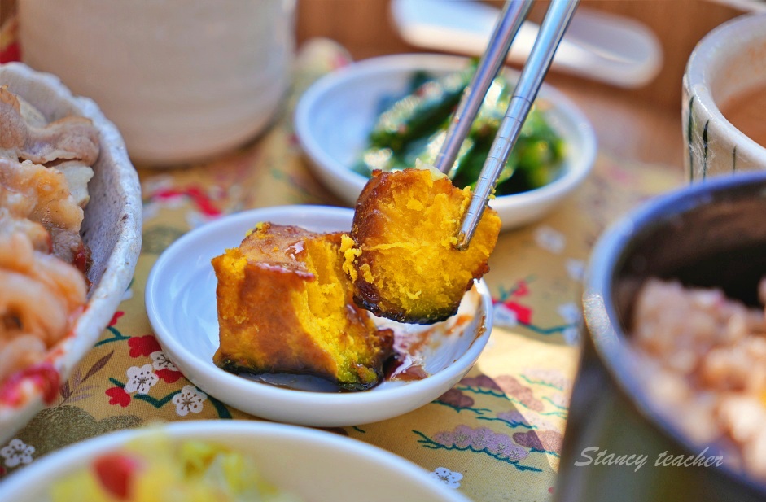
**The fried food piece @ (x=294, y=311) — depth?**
Approx. 0.266 m.

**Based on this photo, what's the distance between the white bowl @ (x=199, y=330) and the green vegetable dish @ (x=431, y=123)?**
Approx. 0.151 m.

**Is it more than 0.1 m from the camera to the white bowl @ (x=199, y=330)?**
Yes.

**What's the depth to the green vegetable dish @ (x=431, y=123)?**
Approx. 0.406 m.

